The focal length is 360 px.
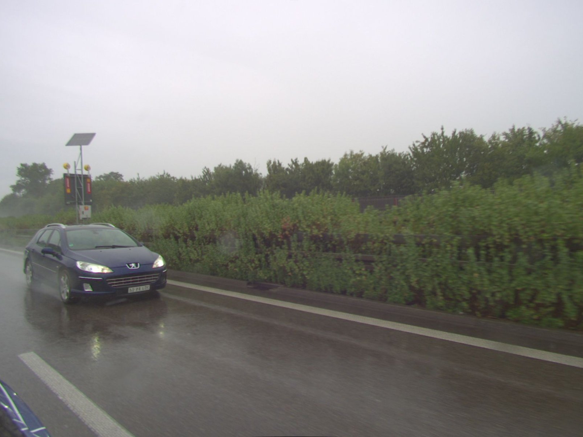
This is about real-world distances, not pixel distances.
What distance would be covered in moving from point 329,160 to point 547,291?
34863 millimetres

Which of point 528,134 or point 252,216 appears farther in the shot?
point 528,134

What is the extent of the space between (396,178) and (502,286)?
2566cm

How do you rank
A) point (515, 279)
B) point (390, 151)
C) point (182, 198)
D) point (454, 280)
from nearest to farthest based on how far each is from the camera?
1. point (515, 279)
2. point (454, 280)
3. point (390, 151)
4. point (182, 198)

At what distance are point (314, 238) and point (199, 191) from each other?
1804 inches

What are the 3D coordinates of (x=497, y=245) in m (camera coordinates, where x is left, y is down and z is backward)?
(-3.06, 0.39, -5.36)

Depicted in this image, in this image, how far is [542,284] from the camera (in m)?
4.82

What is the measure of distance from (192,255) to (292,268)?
11.7 ft

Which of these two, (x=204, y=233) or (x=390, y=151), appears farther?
(x=390, y=151)

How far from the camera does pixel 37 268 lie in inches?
324

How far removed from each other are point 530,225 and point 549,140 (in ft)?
79.6

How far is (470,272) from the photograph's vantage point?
5415 millimetres

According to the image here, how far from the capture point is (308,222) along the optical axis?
27.0ft

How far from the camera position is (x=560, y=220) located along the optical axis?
4907mm

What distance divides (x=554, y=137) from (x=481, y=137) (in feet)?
15.8

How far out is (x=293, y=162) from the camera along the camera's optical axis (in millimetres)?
40068

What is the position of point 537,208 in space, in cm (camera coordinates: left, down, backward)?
(-362, -15, -529)

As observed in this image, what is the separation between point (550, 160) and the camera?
2344cm

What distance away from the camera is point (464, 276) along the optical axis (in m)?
5.55

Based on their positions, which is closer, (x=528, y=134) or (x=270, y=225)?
(x=270, y=225)

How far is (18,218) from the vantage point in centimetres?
3306

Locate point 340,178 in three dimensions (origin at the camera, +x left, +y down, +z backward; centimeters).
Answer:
(-462, -362, -3437)

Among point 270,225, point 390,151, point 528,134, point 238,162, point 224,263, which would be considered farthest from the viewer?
point 238,162
